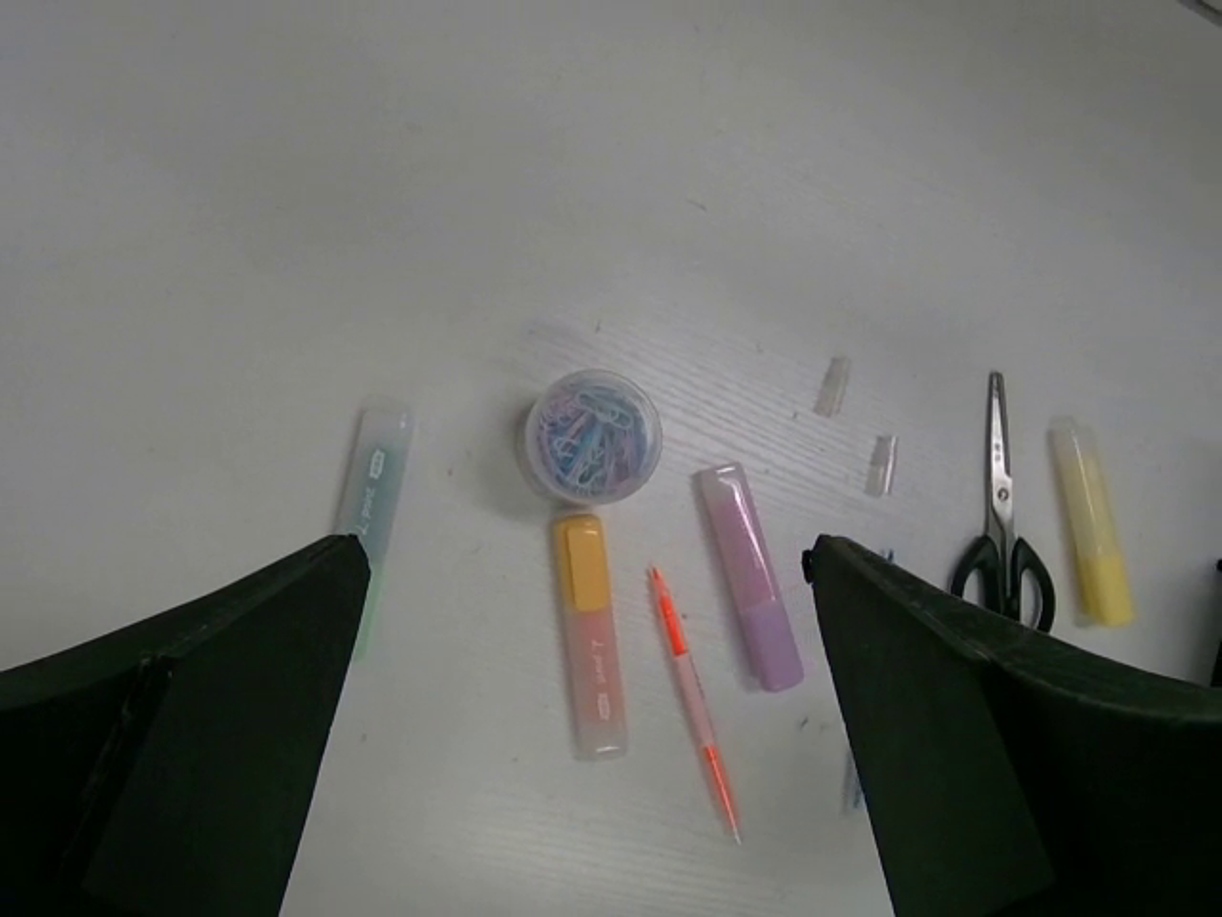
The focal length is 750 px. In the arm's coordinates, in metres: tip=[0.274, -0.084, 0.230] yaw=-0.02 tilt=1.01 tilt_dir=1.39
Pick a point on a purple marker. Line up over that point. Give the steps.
Purple marker: pixel (722, 486)
Where the gripper would land: (495, 548)
Offset right in the image ≈ 0.113 m
Offset up in the image ≈ 0.030 m
Image right, in the arm's axes = (cos(yaw), sin(yaw)) = (cos(-0.02), sin(-0.02)) = (1.000, -0.020)
Image up, in the arm's axes = (-sin(yaw), cos(yaw)) = (0.020, 1.000)
Move = offset right × image right + offset up × image up = 0.113 × (1.000, -0.020) + 0.030 × (0.020, 1.000) = (0.114, 0.028) m
New position = tip + move = (0.274, -0.084) + (0.114, 0.028) = (0.388, -0.056) m
Distance to move = √(0.114² + 0.028²) = 0.117 m
Lined up already (within 0.02 m)? 0.117 ≥ 0.02, so no
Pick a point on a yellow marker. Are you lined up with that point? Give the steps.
Yellow marker: pixel (1079, 472)
Where the gripper would land: (495, 548)
Offset right in the image ≈ 0.334 m
Offset up in the image ≈ 0.041 m
Image right, in the arm's axes = (cos(yaw), sin(yaw)) = (cos(-0.02), sin(-0.02)) = (1.000, -0.020)
Image up, in the arm's axes = (-sin(yaw), cos(yaw)) = (0.020, 1.000)
Move = offset right × image right + offset up × image up = 0.334 × (1.000, -0.020) + 0.041 × (0.020, 1.000) = (0.335, 0.034) m
New position = tip + move = (0.274, -0.084) + (0.335, 0.034) = (0.609, -0.050) m
Distance to move = √(0.335² + 0.034²) = 0.337 m
Lined up (within 0.02 m)? 0.337 ≥ 0.02, so no
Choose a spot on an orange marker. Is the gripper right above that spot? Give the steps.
Orange marker: pixel (690, 686)
Where the gripper would land: (495, 548)
Offset right in the image ≈ 0.097 m
Offset up in the image ≈ -0.069 m
Image right, in the arm's axes = (cos(yaw), sin(yaw)) = (cos(-0.02), sin(-0.02)) = (1.000, -0.020)
Image up, in the arm's axes = (-sin(yaw), cos(yaw)) = (0.020, 1.000)
Move = offset right × image right + offset up × image up = 0.097 × (1.000, -0.020) + (-0.069) × (0.020, 1.000) = (0.096, -0.071) m
New position = tip + move = (0.274, -0.084) + (0.096, -0.071) = (0.370, -0.155) m
Distance to move = √(0.096² + (-0.071)²) = 0.119 m
Lined up (within 0.02 m)? 0.119 ≥ 0.02, so no
